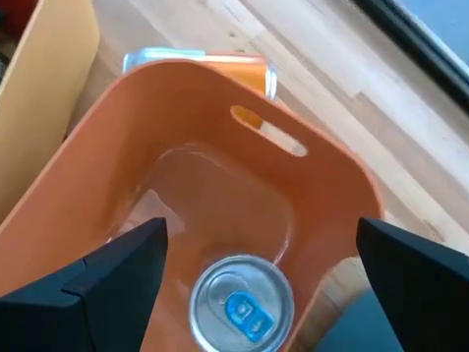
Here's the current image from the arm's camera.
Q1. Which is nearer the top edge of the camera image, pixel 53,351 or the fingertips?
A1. The fingertips are nearer the top of the camera image than pixel 53,351.

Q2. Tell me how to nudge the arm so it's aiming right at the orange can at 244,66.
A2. The move is 4 mm to the left and 48 mm up.

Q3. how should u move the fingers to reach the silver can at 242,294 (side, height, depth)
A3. Travel 8 mm to the left, 55 mm down and 31 mm forward.

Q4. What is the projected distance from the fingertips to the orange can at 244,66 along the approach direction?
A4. That'd be 178 mm.

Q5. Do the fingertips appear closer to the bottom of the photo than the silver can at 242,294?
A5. No.

